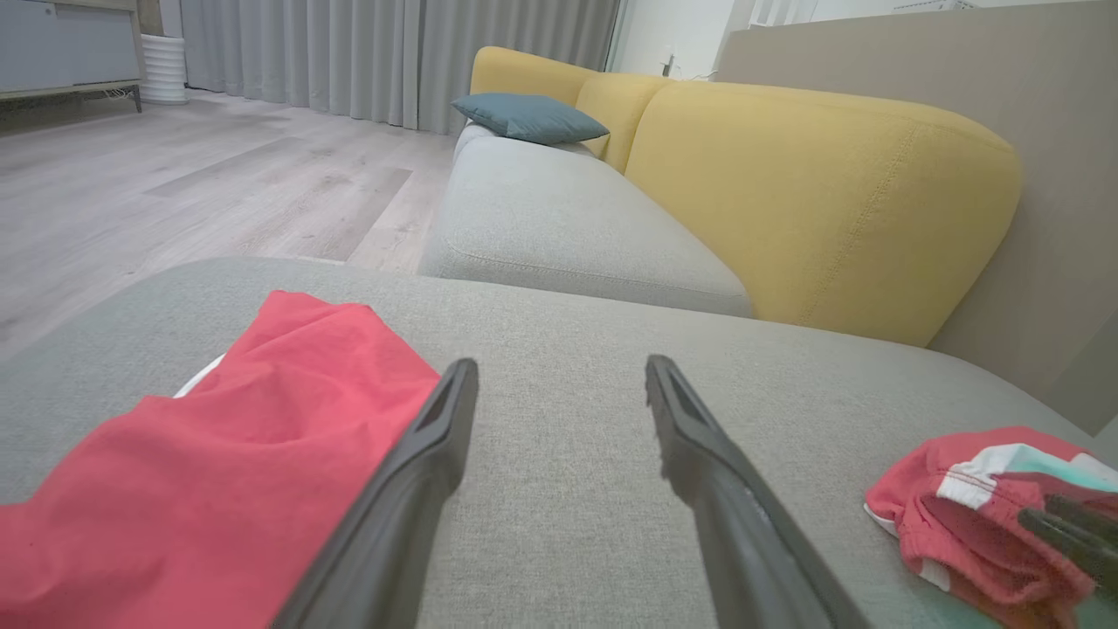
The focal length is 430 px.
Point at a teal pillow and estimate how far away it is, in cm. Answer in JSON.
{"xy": [521, 116], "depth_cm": 156.0}
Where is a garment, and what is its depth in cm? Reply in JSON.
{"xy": [169, 531], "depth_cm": 14.0}
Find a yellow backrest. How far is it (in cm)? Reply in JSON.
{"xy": [844, 193], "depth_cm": 63.4}
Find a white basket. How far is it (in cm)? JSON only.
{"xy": [164, 53], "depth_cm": 227.6}
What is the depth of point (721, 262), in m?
0.835
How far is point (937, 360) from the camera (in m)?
0.577
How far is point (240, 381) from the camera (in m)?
0.175
